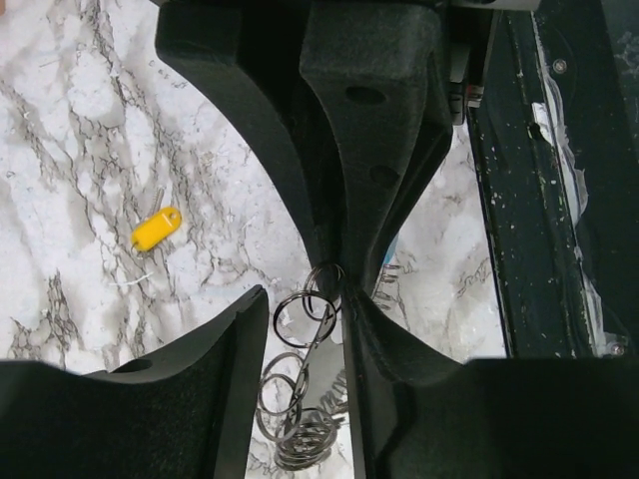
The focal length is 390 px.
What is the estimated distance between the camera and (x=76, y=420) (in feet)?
0.133

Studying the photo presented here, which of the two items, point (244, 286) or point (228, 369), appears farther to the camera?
point (244, 286)

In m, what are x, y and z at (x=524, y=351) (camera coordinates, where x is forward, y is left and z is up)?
(0.316, -0.164, -0.087)

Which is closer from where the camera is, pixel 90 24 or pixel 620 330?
pixel 620 330

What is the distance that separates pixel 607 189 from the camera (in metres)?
0.321

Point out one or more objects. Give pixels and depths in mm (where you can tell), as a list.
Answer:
- keyring (295, 399)
- yellow key (157, 229): 338 mm
- marble (80, 120): 357 mm

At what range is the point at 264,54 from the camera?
0.080 m

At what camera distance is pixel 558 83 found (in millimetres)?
332

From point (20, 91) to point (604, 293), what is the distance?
547 mm

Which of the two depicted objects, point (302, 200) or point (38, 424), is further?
point (302, 200)

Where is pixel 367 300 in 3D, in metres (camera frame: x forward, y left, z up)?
(0.122, -0.014, -0.017)

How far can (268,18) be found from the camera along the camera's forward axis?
0.078 m

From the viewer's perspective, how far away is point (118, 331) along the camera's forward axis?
33.7 cm

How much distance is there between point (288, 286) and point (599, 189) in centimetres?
27.2

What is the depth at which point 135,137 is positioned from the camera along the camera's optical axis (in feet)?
1.155

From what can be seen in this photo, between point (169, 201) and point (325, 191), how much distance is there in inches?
10.24

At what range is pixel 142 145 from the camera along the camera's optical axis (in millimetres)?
351

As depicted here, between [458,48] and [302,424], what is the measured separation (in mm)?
143
